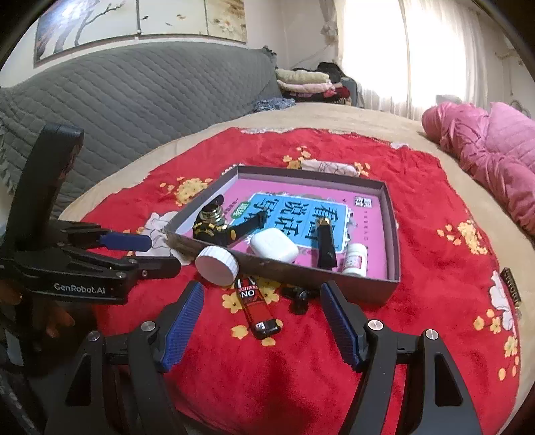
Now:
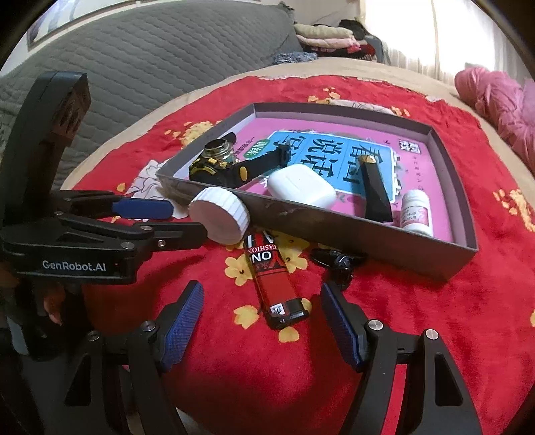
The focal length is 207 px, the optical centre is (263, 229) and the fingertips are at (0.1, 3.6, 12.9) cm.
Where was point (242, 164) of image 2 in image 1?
[232, 228]
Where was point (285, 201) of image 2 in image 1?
[262, 258]
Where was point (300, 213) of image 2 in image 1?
[273, 264]
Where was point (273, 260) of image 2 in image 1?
[256, 295]
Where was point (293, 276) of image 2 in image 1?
[269, 306]
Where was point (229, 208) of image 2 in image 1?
[226, 262]
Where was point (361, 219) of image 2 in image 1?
[314, 268]
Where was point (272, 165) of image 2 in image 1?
[253, 227]
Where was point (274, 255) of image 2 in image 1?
[256, 292]
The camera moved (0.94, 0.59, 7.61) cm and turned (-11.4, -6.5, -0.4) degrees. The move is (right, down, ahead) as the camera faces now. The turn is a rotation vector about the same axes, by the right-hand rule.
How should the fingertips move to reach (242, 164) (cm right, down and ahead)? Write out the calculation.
In image 1: (232, 228)
Lens distortion: too large to triangulate
Depth by eye ≈ 18.2 cm
Right of the camera ≈ -1.9 cm
Down from the camera ≈ -5.9 cm
Offset = (right, down, depth) − fingertips = (-1.9, -5.9, 18.2) − (0.1, 3.6, 12.9) = (-2.0, -9.5, 5.3) cm
Between the fingers? no
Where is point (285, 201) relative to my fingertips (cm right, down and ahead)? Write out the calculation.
In image 1: (262, 258)
Lens distortion: small
Corrected for the turn = (262, 258) rotated by (11.4, 6.5, 0.4) degrees = (286, 217)
Disparity in y = 217 − 201 = 16 px
Pixels from centre = 217 − 229 = -12 px
Depth = (focal length × move down − pixels from centre × move ahead) ÷ disparity = (207 × 0.59 − (-12) × 7.61) ÷ 16 = (122.13 − (-91.32)) ÷ 16 = 213.45 ÷ 16 = 13.3 cm
Right of the camera = (x − centre x) × depth ÷ focal length = (285 − 263) × 13.3 ÷ 207 = 1.4 cm
Down from the camera = (y − centre y) × depth ÷ focal length = (201 − 229) × 13.3 ÷ 207 = -1.8 cm
Offset = (right, down, depth) − fingertips = (1.4, -1.8, 13.3) − (0.1, 3.6, 12.9) = (1.3, -5.4, 0.4) cm
Between the fingers? no
